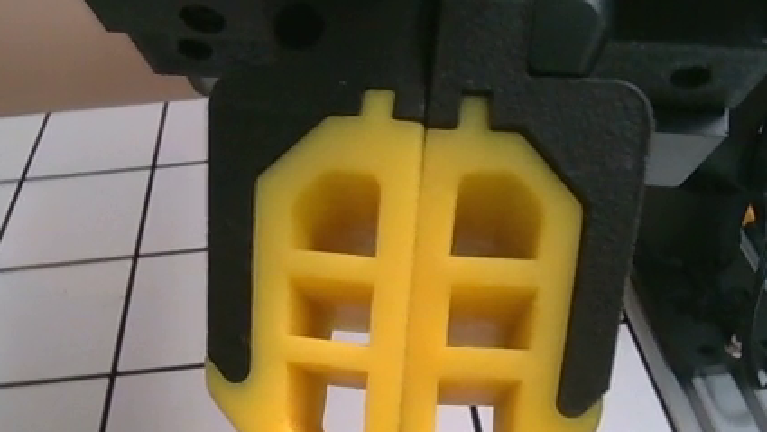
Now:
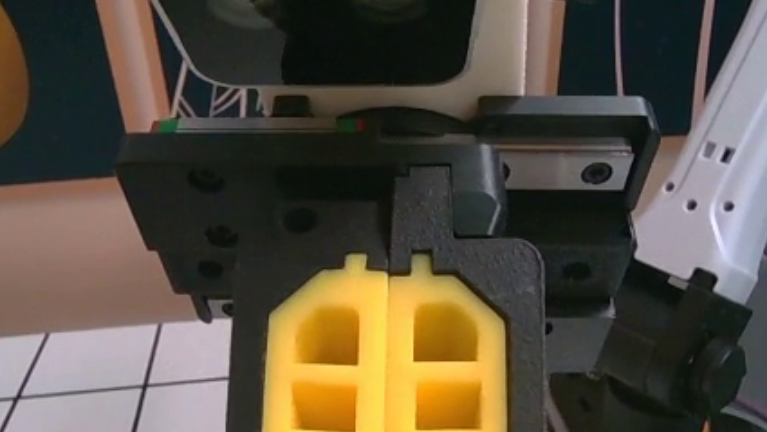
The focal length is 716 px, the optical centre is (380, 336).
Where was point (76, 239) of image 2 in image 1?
[67, 7]
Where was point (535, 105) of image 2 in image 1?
moved
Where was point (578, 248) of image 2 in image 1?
moved
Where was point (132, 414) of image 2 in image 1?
[141, 197]
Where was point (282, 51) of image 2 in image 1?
moved
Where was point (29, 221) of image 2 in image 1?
out of view
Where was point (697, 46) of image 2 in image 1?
out of view
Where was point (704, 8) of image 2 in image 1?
out of view
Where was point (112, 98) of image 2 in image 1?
out of view
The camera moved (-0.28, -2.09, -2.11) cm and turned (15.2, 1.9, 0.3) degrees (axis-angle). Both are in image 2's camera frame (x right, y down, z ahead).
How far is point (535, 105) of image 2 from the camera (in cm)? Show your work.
Same point in image 1: it moved, so can't triangulate
Estimated depth ~ 13.7 cm
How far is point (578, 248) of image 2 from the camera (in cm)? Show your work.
Same point in image 1: it moved, so can't triangulate
Estimated depth ~ 14.5 cm
